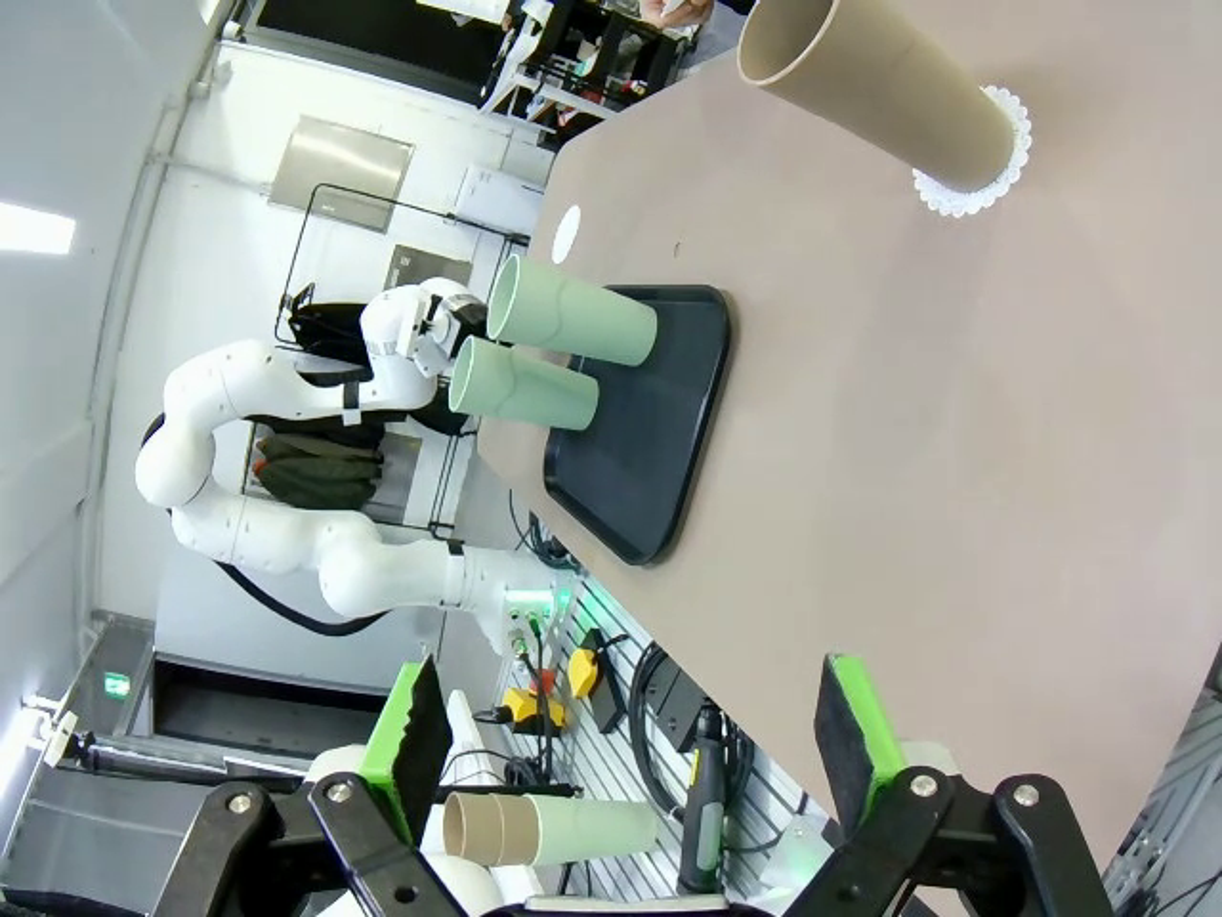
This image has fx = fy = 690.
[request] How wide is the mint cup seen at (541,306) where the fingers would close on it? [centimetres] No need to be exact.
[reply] Roughly 7 centimetres.
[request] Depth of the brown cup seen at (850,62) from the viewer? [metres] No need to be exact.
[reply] The brown cup seen at (850,62) sits about 0.27 metres away.
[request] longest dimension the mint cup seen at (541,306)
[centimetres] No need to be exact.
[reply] It's about 17 centimetres long.
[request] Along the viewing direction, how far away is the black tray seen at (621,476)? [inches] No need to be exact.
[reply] 28 inches, roughly.
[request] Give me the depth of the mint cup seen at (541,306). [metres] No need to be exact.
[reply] About 0.63 metres from the camera.
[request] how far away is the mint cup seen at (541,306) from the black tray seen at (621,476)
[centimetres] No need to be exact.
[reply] Around 19 centimetres, point to point.
